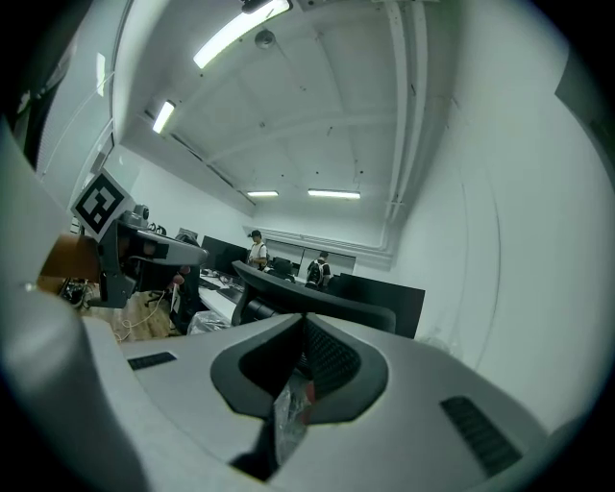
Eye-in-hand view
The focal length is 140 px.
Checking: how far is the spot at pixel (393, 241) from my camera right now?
That's 358.8 cm.
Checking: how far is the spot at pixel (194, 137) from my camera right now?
That's 273.5 cm.
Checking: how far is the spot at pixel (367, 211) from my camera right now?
That's 389.9 cm.
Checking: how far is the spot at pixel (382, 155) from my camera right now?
That's 231.5 cm.
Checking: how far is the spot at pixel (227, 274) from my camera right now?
That's 179.7 cm.
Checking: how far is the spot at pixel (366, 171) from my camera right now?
That's 289.4 cm.
